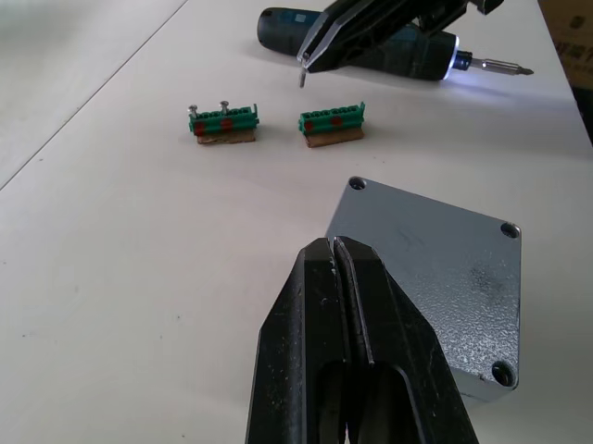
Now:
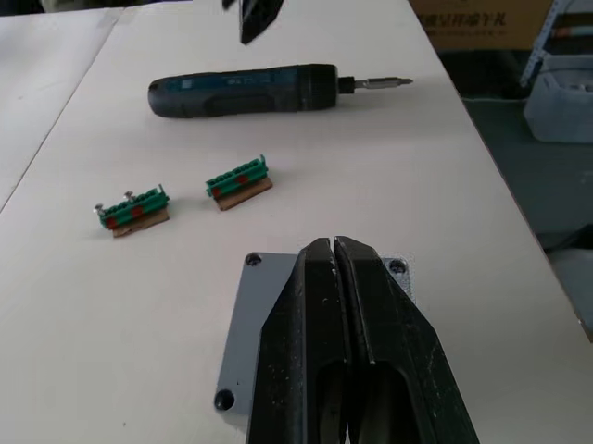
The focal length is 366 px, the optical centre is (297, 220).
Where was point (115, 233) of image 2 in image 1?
[199, 139]
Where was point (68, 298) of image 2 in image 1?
[143, 186]
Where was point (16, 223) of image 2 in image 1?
[107, 107]
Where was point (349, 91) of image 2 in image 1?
[463, 67]
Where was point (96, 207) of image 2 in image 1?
[190, 108]
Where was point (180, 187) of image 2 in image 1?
[270, 115]
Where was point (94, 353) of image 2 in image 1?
[160, 242]
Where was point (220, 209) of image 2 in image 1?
[308, 145]
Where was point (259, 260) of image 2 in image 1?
[363, 186]
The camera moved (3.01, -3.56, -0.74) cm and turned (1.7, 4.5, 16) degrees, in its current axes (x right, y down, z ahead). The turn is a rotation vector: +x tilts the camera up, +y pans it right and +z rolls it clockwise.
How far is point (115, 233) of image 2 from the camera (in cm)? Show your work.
Same point in image 1: (199, 139)
Lens distortion: small
Corrected for the turn = (199, 139) rotated by (-1.7, -4.5, -16) degrees = (151, 183)
Shift in y = 183 - 233 = -50 px
Pixels from centre = 183 - 220 = -37 px
Depth = (focal length · move down - pixels from centre · move ahead) / shift = (366 · (-3.56) - (-37) · (-0.74)) / (-50) = (-1302.96 - 27.38) / (-50) = -1330.34 / (-50) = 26.6 cm
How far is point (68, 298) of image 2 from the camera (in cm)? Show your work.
Same point in image 1: (143, 186)
Lens distortion: small
Corrected for the turn = (143, 186) rotated by (-1.7, -4.5, -16) degrees = (106, 245)
Shift in y = 245 - 298 = -53 px
Pixels from centre = 245 - 220 = 25 px
Depth = (focal length · move down - pixels from centre · move ahead) / shift = (366 · (-3.56) - 25 · (-0.74)) / (-53) = (-1302.96 - (-18.5)) / (-53) = -1284.46 / (-53) = 24.2 cm
